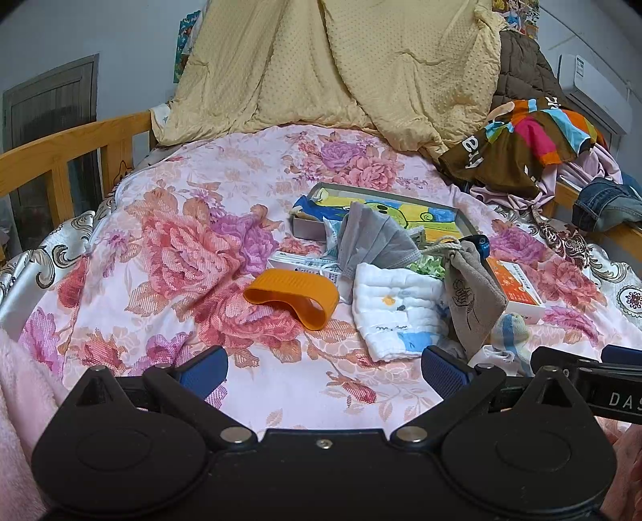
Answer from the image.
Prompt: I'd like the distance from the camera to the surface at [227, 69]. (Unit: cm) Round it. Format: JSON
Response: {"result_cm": 89}

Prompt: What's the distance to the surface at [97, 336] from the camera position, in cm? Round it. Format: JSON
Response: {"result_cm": 20}

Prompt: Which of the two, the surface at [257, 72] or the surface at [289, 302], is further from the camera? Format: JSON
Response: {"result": "surface at [257, 72]"}

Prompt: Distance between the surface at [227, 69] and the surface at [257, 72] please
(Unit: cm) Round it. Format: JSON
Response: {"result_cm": 15}

